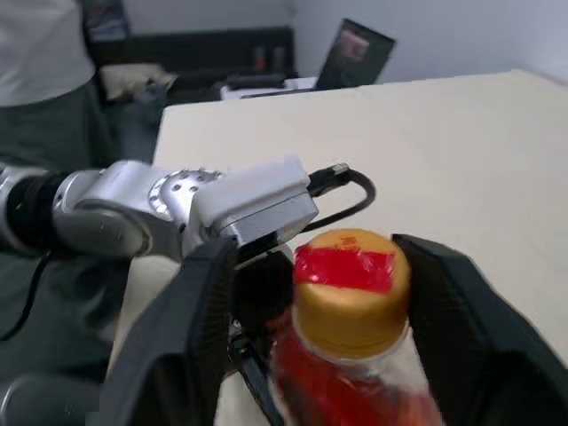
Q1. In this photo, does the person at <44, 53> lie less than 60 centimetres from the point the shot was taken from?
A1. nope

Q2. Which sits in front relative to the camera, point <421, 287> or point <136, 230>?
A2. point <421, 287>

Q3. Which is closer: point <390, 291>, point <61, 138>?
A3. point <390, 291>

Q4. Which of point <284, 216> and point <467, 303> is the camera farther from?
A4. point <284, 216>

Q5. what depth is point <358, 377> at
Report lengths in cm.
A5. 10.0 centimetres

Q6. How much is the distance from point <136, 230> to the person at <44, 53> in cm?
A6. 87.8 centimetres

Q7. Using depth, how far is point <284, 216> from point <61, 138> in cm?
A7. 96.2 centimetres

